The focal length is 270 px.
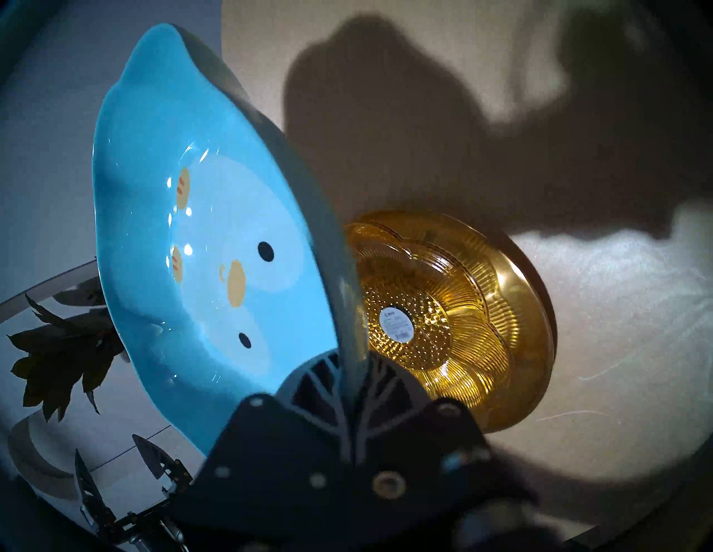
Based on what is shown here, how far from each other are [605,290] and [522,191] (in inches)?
3.09

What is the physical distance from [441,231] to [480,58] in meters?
0.11

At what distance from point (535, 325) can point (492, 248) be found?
0.06 metres

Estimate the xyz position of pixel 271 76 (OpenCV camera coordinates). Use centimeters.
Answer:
(-8.3, -20.6, 25.5)

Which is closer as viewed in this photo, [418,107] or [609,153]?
[609,153]

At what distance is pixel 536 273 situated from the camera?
168 millimetres

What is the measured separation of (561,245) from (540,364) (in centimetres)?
8.2

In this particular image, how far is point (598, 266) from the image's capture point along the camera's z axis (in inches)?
5.49

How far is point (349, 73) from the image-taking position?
0.20 metres

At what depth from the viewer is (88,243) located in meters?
1.06

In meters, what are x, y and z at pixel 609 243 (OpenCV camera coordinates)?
(0.146, -0.018, 0.131)

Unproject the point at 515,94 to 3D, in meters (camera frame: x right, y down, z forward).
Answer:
(0.093, -0.103, 0.135)

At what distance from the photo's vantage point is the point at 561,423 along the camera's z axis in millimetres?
189

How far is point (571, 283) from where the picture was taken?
0.506ft

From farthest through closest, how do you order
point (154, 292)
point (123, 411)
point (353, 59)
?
point (123, 411) → point (154, 292) → point (353, 59)

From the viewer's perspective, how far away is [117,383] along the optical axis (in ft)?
4.30

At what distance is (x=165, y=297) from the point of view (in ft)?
0.73

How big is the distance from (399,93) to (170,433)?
2.31 m

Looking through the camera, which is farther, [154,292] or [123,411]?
[123,411]

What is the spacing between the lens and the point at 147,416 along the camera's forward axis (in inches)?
60.17

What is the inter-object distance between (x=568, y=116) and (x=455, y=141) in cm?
6.8

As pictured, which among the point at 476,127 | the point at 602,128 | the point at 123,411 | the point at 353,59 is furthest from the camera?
the point at 123,411
